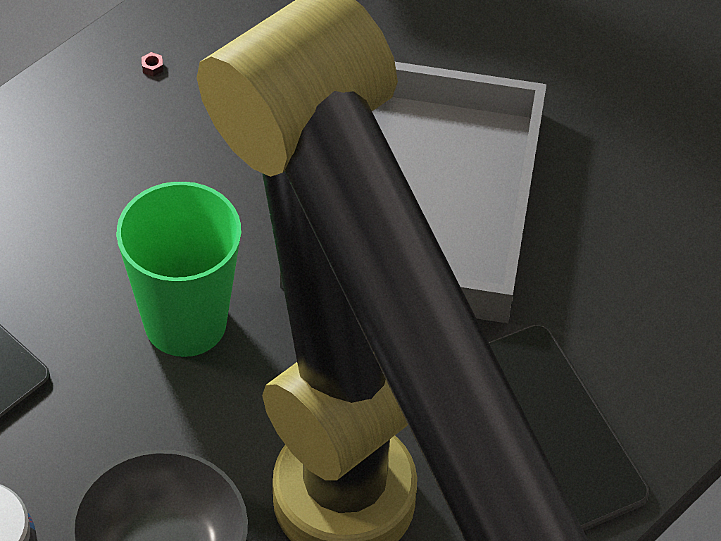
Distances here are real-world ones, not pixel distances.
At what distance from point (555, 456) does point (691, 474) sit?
0.10 meters

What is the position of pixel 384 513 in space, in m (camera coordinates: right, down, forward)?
(0.016, 0.162, 1.408)

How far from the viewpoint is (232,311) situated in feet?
5.06

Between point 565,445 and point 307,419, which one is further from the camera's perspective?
point 565,445

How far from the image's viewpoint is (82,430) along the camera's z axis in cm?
148.0

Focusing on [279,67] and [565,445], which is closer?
[279,67]

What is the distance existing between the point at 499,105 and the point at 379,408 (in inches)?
16.09

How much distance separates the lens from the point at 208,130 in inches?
64.58

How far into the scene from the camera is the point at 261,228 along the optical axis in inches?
62.46

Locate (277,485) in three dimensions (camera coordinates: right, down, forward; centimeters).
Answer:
(-5.6, 14.4, 142.0)

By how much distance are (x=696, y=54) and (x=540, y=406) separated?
369 mm

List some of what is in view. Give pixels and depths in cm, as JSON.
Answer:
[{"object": "nut", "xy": [150, 60], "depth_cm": 167.6}]

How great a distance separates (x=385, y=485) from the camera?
4.647 feet

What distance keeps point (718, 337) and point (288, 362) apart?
313mm

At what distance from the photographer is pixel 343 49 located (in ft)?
3.69

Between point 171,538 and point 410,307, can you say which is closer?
point 410,307

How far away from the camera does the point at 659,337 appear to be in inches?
60.57

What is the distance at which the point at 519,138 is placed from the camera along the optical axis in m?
1.64
